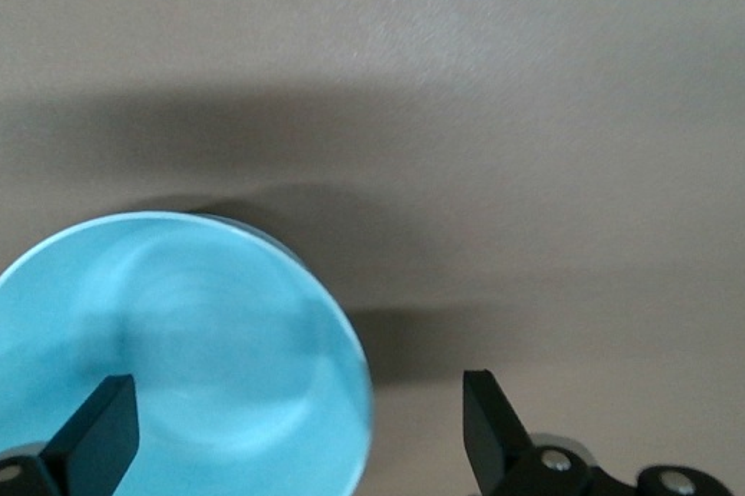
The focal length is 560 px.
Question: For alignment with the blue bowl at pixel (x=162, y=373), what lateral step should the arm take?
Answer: 5.2 centimeters left

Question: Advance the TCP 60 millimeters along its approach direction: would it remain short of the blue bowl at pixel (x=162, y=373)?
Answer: No

